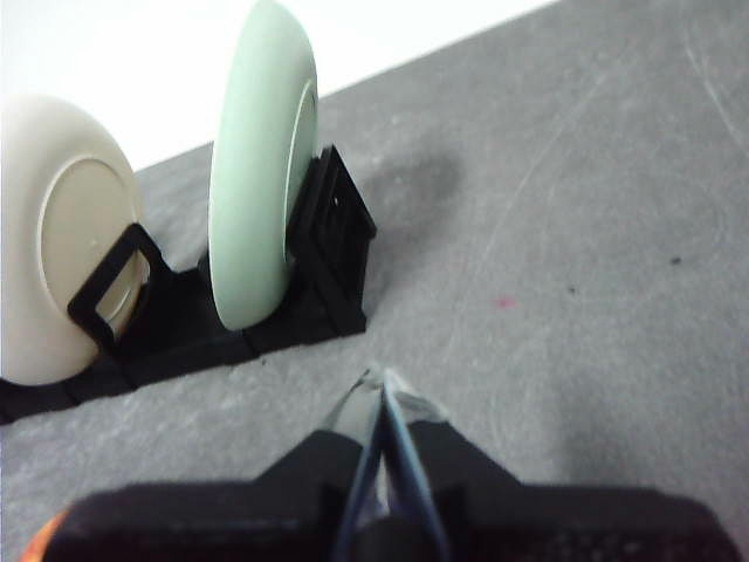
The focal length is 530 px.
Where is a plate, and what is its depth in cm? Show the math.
Pixel: (71, 198)
Opposite edges: (71, 105), (71, 375)
Size in pixels = 375 - 105 = 270 px
Actual size: about 18.1 cm
Depth = focal length * actual size / size in pixels = 530 * 18.1 / 270 = 35.5 cm
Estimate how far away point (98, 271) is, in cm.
37.4
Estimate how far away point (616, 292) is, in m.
0.277
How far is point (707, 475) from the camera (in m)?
0.196
